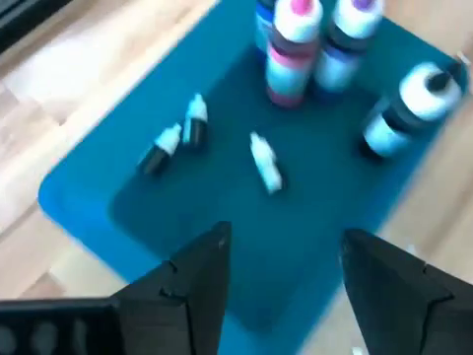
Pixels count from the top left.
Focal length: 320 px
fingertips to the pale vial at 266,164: 0.16 m.
